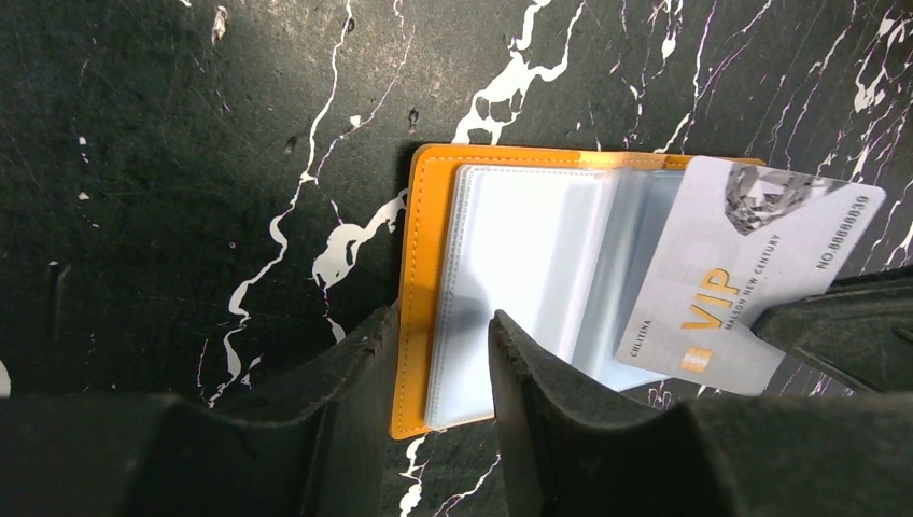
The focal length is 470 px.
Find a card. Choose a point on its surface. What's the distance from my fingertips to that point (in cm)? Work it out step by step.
Where the fingertips would meet: pixel (440, 318), depth ≈ 14.9 cm
Card: pixel (766, 225), depth ≈ 14.5 cm
Ahead = object depth - fingertip depth = 14.5 - 14.9 = -0.4 cm
Right of the fingertips ≈ 10.2 cm
Down from the fingertips ≈ -2.9 cm
Straight-line distance = sqrt(ahead^2 + right^2 + down^2) = sqrt((-0.4)^2 + 10.2^2 + (-2.9)^2) = 10.6 cm
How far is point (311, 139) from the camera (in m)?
0.120
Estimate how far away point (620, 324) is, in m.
0.183
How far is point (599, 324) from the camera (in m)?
0.178
